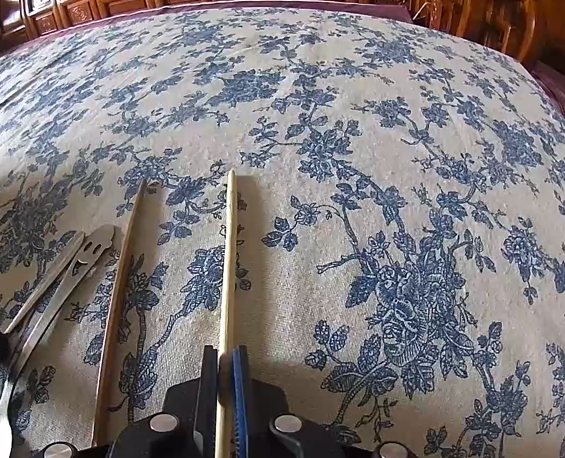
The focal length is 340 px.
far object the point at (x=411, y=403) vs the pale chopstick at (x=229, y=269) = the pale chopstick at (x=229, y=269)
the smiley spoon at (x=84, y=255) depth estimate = 155 mm
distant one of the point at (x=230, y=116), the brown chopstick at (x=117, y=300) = the point at (x=230, y=116)
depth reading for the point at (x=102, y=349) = 123 mm
